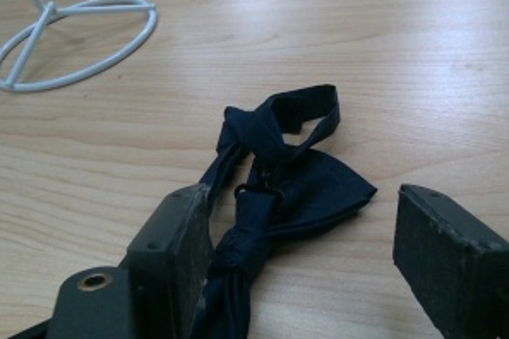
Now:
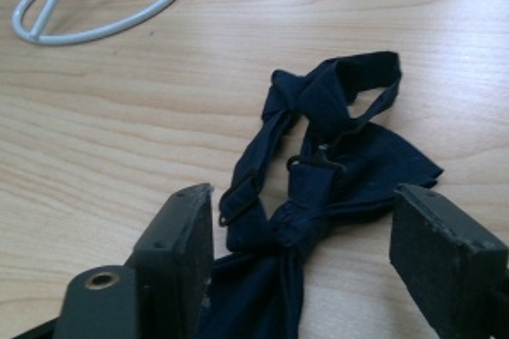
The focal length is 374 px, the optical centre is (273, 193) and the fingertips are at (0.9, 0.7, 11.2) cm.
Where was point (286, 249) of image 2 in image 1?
[230, 269]
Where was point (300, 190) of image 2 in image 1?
[245, 216]
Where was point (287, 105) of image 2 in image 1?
[237, 138]
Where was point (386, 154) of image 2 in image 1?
[325, 178]
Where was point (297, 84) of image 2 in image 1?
[246, 118]
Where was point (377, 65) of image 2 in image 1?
[317, 97]
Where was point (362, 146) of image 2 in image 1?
[302, 172]
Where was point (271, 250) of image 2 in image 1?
[217, 271]
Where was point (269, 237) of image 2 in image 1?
[215, 259]
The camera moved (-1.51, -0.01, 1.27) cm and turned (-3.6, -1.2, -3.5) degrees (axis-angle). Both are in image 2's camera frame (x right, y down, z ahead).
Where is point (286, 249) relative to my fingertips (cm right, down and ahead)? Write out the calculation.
In image 1: (230, 269)
Lens distortion: small
Without the rotation = (230, 269) rotated by (3.6, 1.2, 3.5) degrees = (235, 242)
Disparity in x = 235 - 286 = -51 px
Pixels from centre = 235 - 273 = -38 px
Depth = (focal length · move right - pixels from centre · move ahead) / disparity = (374 · (-1.51) - (-38) · 1.27) / (-51) = (-564.74 - (-48.26)) / (-51) = -516.48 / (-51) = 10.1 cm
Right of the camera = (x - centre x) · depth / focal length = (286 - 273) · 10.1 / 374 = 0.4 cm
Down from the camera = (y - centre y) · depth / focal length = (249 - 193) · 10.1 / 374 = 1.5 cm
Offset = (right, down, depth) - fingertips = (0.4, 1.5, 10.1) - (0.9, 0.7, 11.2) = (-0.5, 0.8, -1.1) cm
Between the fingers? yes
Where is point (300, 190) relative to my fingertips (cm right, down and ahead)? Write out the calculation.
In image 1: (245, 216)
Lens distortion: small
Without the rotation = (245, 216) rotated by (3.6, 1.2, 3.5) degrees = (252, 191)
Disparity in x = 252 - 300 = -48 px
Pixels from centre = 252 - 273 = -21 px
Depth = (focal length · move right - pixels from centre · move ahead) / disparity = (374 · (-1.51) - (-21) · 1.27) / (-48) = (-564.74 - (-26.67)) / (-48) = -538.07 / (-48) = 11.2 cm
Right of the camera = (x - centre x) · depth / focal length = (300 - 273) · 11.2 / 374 = 0.8 cm
Down from the camera = (y - centre y) · depth / focal length = (190 - 193) · 11.2 / 374 = -0.1 cm
Offset = (right, down, depth) - fingertips = (0.8, -0.1, 11.2) - (0.9, 0.7, 11.2) = (-0.1, -0.8, 0.0) cm
Between the fingers? yes
